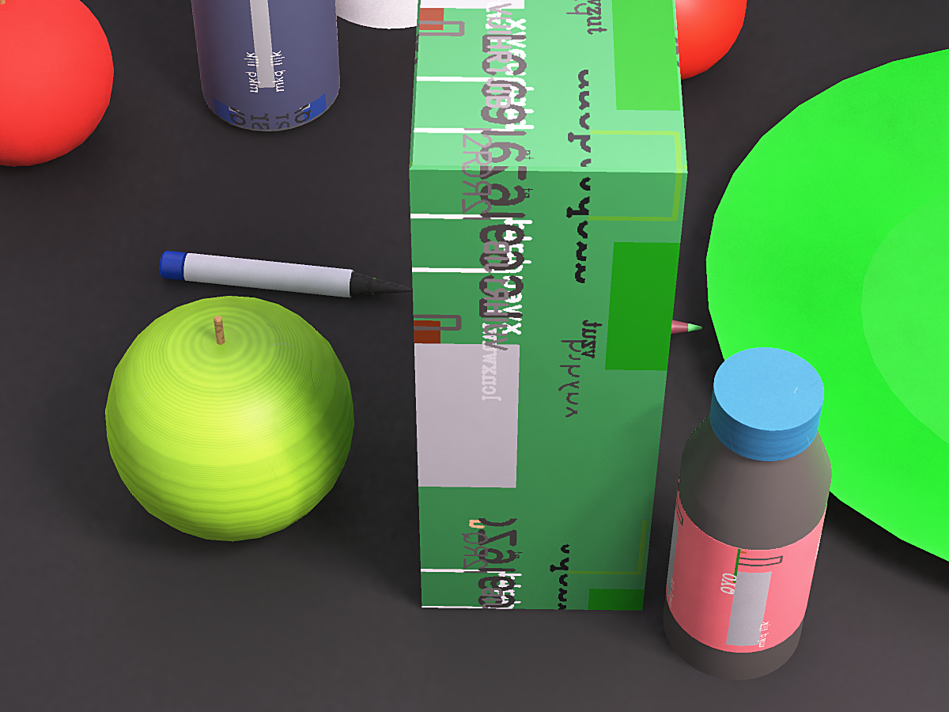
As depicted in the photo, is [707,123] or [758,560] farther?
[707,123]

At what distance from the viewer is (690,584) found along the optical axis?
63.1 cm

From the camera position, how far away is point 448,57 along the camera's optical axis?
55.9cm

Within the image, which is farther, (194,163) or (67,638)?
(194,163)

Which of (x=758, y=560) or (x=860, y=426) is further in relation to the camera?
(x=860, y=426)

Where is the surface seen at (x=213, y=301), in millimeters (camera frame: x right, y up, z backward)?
(-81, 17, -669)

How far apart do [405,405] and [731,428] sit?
0.566 feet

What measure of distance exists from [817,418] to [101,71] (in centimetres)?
32.4

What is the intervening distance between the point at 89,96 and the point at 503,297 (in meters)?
0.268

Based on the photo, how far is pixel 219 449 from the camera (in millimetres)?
639

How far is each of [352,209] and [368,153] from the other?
3.0 cm

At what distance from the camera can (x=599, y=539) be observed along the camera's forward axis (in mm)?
644

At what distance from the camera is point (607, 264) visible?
0.556 m

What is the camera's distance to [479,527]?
640 millimetres

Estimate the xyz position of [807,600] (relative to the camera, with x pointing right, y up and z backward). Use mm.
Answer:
(100, -73, -646)

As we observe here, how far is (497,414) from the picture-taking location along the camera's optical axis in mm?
601

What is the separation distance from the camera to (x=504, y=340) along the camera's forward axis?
578 mm
